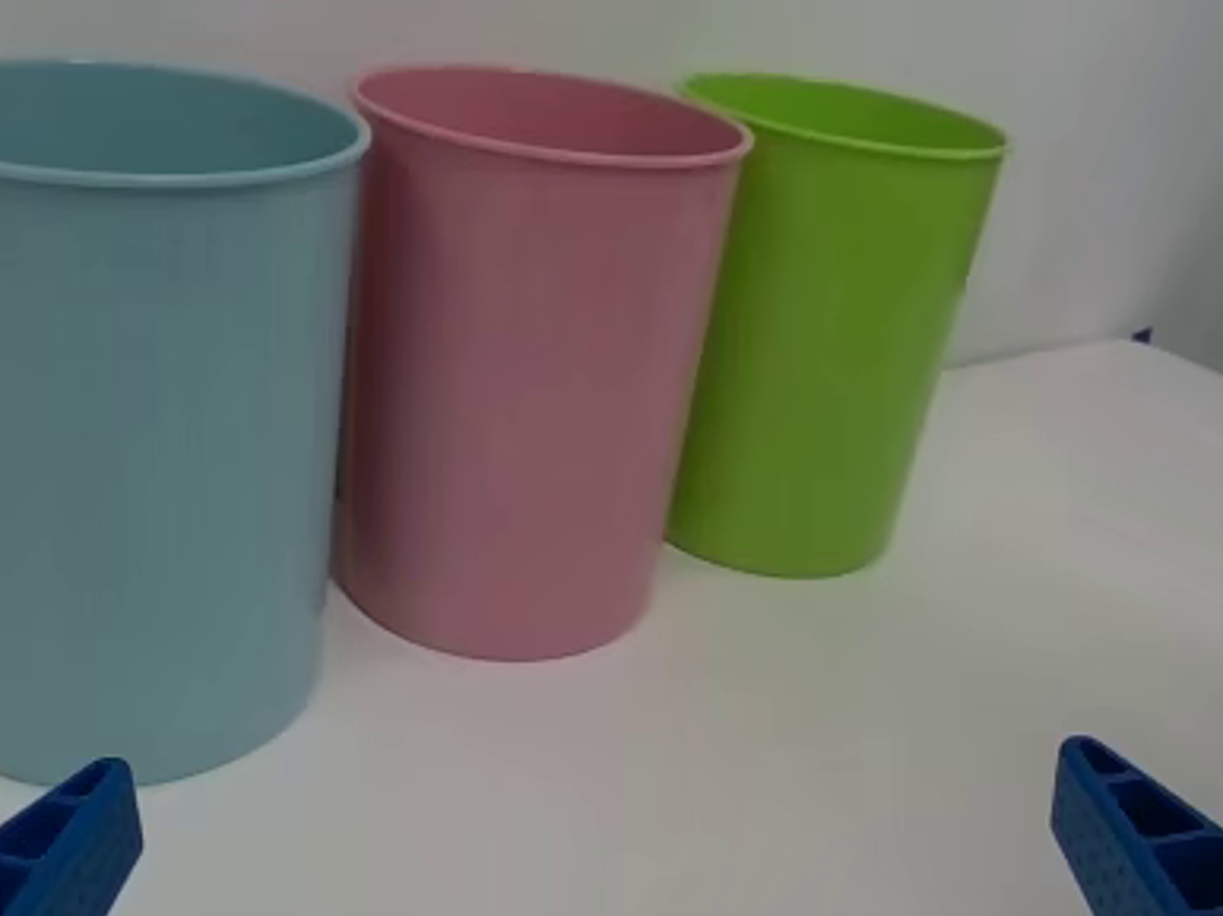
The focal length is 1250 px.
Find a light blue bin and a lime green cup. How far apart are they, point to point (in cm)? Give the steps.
Light blue bin: at (109, 400), depth ≈ 38.1 cm
Lime green cup: at (825, 318), depth ≈ 58.2 cm
Offset in the image plane ≈ 25.9 cm
Depth offset = 58.2 - 38.1 = 20.1 cm
Distance = √(offset in the image plane² + depth offset²) = √(25.9² + 20.1²) = 32.8 cm
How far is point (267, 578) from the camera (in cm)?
43.7
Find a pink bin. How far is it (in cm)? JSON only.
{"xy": [527, 356], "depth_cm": 47.6}
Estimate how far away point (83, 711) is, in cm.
41.9
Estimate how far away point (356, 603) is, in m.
0.558
